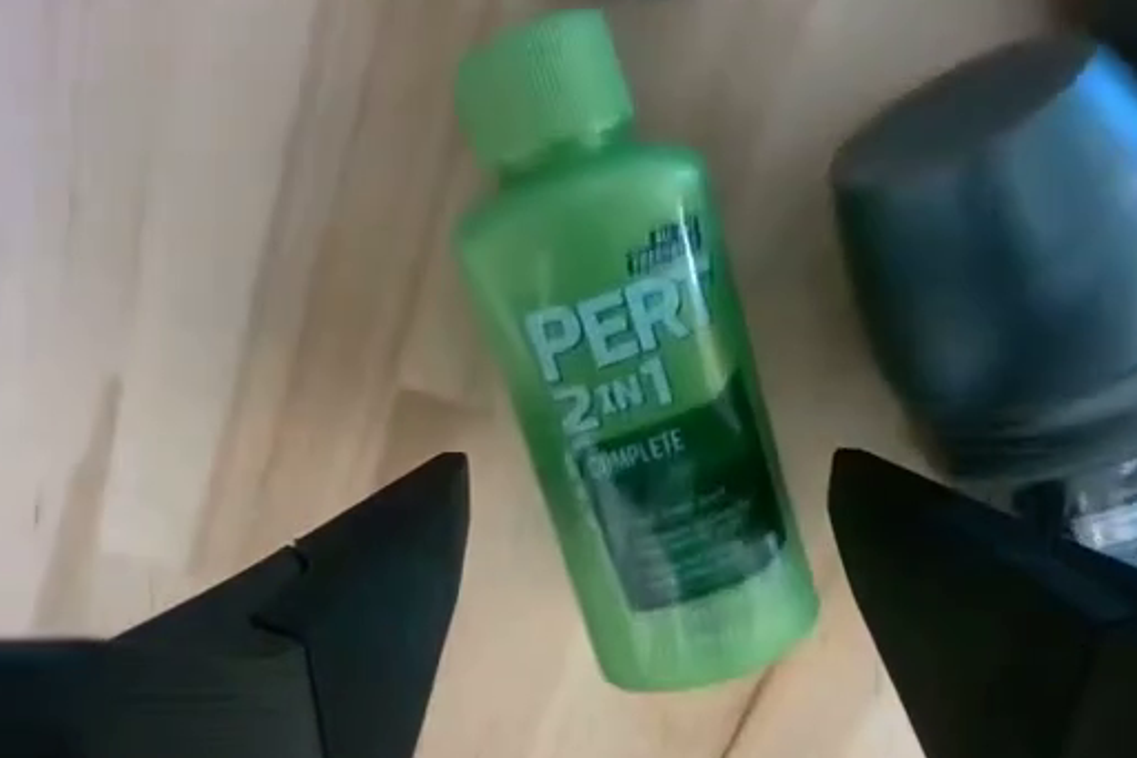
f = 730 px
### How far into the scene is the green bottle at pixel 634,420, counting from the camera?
9cm

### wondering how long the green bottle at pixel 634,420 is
9cm

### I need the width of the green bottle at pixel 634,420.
3cm

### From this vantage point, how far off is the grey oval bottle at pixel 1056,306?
8cm

